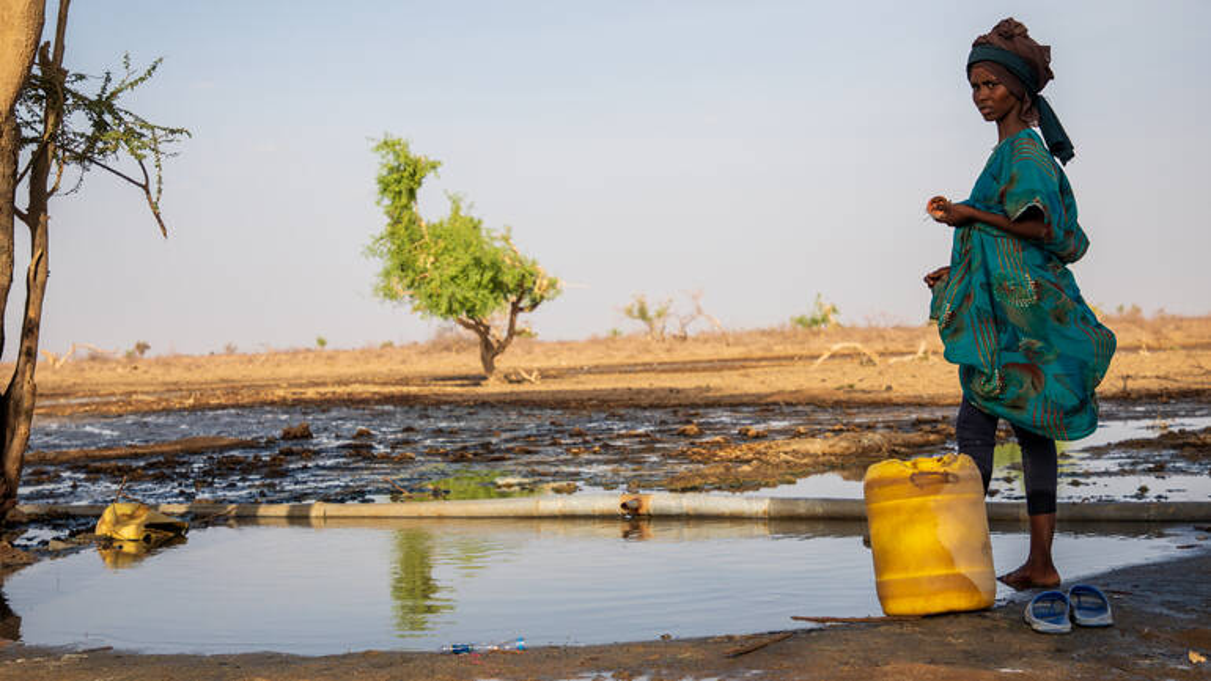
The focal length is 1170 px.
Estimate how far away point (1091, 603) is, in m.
3.889
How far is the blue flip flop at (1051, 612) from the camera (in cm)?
382.4
